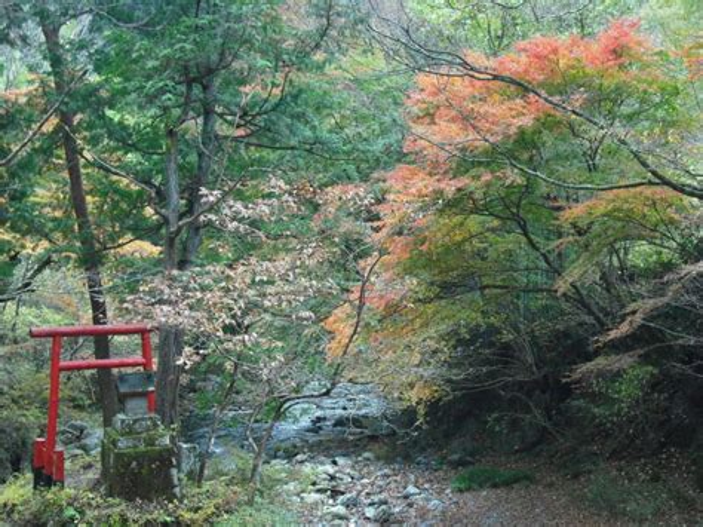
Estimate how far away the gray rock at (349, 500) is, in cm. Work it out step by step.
Edges: (337, 503), (358, 498)
Physical size ≈ 33.3 cm
Apparent size = √((358 − 337)² + (503 − 498)²) = 22 px
Focal length ≈ 710 px
Distance from the camera = focal length × physical size ÷ apparent size = 710 × 33.3 ÷ 22 = 1074.7 cm
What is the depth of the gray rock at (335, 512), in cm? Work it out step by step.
Edges: (324, 512), (349, 512)
Physical size ≈ 37.4 cm
Apparent size = 349 − 324 = 25 px
Distance from the camera = focal length × physical size ÷ apparent size = 710 × 37.4 ÷ 25 = 1062.2 cm
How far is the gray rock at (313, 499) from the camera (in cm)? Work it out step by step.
Edges: (300, 497), (324, 497)
Physical size ≈ 37.8 cm
Apparent size = 324 − 300 = 24 px
Distance from the camera = focal length × physical size ÷ apparent size = 710 × 37.8 ÷ 24 = 1118.2 cm
